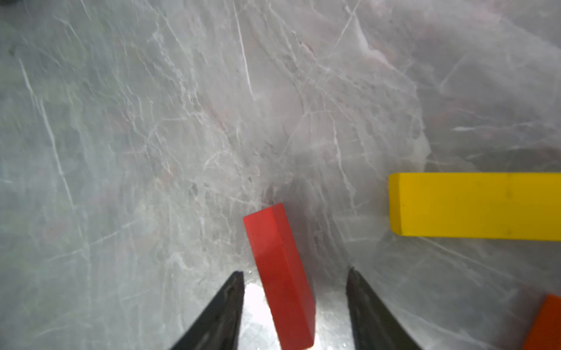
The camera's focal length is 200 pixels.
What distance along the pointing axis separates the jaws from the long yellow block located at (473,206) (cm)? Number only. 1.7
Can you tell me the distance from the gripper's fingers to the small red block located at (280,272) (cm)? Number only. 1.0
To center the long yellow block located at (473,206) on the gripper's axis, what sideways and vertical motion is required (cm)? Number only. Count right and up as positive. 9.0, 3.0
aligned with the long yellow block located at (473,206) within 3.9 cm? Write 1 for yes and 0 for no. 0
